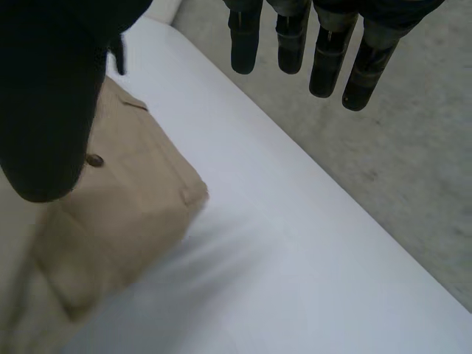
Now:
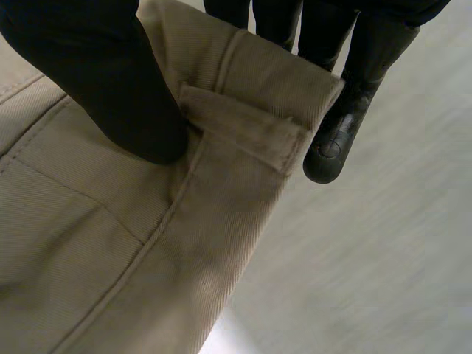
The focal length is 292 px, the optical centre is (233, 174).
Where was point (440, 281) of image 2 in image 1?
out of view
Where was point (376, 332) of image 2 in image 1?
out of view
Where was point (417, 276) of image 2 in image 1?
out of view
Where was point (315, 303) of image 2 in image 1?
[434, 203]
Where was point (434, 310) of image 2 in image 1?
out of view
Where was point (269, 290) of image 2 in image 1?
[391, 197]
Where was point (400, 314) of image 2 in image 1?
out of view
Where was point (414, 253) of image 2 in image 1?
out of view
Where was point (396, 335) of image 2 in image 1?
out of view
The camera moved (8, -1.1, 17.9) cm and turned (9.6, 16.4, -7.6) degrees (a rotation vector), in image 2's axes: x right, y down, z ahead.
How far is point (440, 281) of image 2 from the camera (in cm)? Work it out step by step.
In image 1: out of view, so can't triangulate
Estimated depth ≈ 44.9 cm
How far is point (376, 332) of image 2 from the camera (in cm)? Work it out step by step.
In image 1: out of view, so can't triangulate
Estimated depth ≈ 47.3 cm
